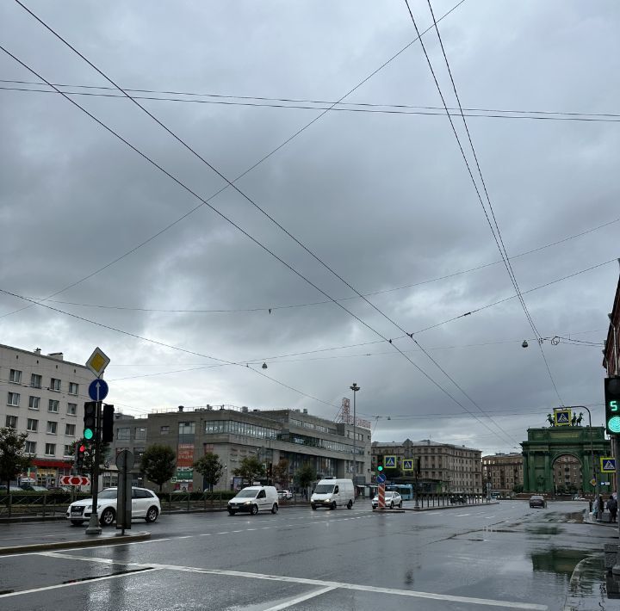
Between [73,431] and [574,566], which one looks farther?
[73,431]

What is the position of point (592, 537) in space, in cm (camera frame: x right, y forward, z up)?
(1020, 2327, -837)

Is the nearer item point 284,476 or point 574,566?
point 574,566

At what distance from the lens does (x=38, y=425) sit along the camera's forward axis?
67500 mm

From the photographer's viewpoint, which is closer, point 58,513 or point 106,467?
point 58,513

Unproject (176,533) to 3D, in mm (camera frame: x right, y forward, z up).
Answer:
(-4121, 19984, -7056)

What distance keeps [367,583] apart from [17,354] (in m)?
63.5

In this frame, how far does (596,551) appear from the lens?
1739cm

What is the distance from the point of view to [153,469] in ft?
193

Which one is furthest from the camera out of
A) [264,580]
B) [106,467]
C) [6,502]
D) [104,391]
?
[106,467]

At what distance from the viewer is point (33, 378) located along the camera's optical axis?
6788 centimetres

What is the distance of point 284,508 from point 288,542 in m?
35.4

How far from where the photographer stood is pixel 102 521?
22.5 m

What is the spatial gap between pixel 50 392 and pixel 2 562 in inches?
2433

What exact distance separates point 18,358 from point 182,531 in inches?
2053

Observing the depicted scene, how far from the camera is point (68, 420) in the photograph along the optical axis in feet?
234

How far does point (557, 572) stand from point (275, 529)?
39.2ft

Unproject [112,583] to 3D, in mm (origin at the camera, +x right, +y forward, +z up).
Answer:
(-2987, 9750, -4210)

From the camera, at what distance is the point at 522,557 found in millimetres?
15328

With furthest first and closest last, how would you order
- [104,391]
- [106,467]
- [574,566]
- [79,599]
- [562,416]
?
1. [106,467]
2. [562,416]
3. [104,391]
4. [574,566]
5. [79,599]

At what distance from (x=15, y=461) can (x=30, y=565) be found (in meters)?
29.7

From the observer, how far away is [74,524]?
2438cm

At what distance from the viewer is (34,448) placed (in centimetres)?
6638
